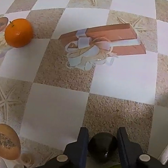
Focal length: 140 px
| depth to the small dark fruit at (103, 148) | 0.102 m |
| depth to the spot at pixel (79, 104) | 0.140 m |
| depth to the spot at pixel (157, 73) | 0.138 m |
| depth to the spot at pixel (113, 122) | 0.129 m |
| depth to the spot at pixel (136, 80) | 0.140 m |
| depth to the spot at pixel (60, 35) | 0.176 m |
